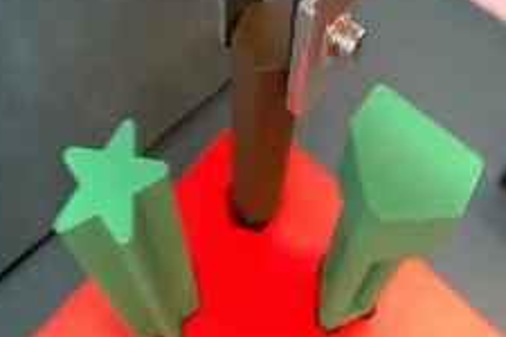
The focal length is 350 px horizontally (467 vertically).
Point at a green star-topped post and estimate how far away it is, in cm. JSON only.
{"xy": [120, 223], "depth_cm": 10.5}
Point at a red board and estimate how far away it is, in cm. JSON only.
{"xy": [255, 333], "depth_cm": 18.6}
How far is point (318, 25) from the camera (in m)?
0.12
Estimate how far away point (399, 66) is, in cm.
35.1
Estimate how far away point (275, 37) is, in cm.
15.1
